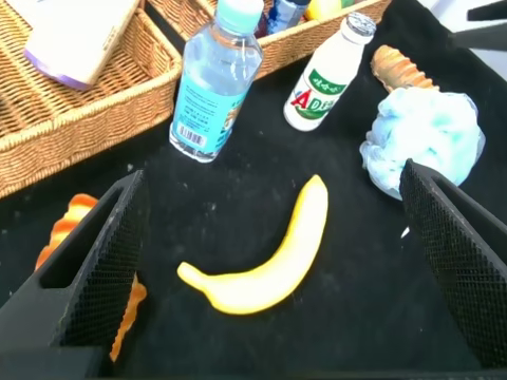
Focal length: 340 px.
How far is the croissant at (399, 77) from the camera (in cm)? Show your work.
Actual size ≈ 5.3 cm
Opposite edges: (387, 89), (414, 63)
Size in the image = √((414 - 387)² + (89 - 63)²) = 37 px
Depth = focal length · actual size / size in the image = 340 · 5.3 / 37 = 48.7 cm
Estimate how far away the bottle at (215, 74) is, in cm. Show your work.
Actual size ≈ 5.5 cm
Opposite edges: (184, 61), (247, 88)
Size in the image = √((247 - 184)² + (88 - 61)²) = 69 px
Depth = focal length · actual size / size in the image = 340 · 5.5 / 69 = 27.1 cm
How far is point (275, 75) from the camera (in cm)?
46.4
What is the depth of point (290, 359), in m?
0.30
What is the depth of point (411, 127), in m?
0.36
